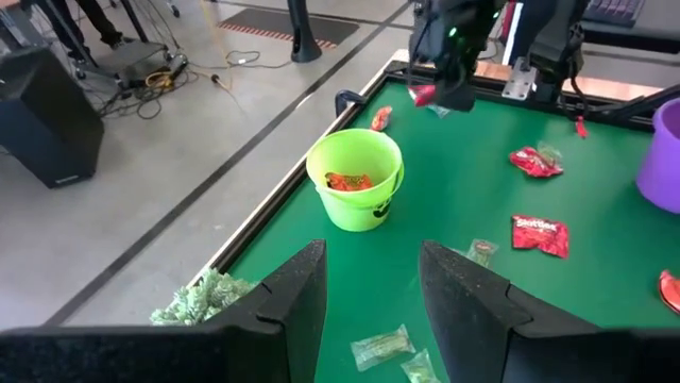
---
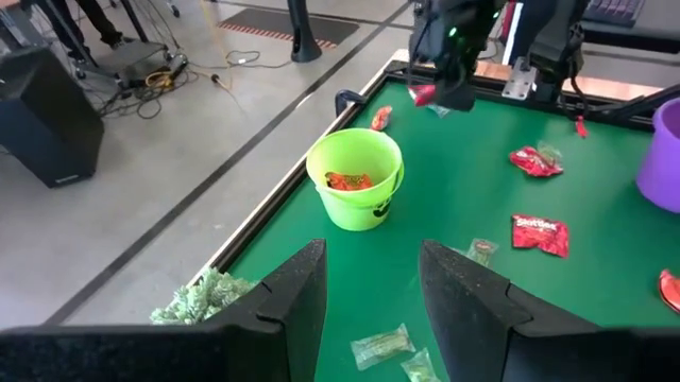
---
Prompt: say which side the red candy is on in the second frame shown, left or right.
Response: Right.

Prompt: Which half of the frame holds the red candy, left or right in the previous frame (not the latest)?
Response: Right.

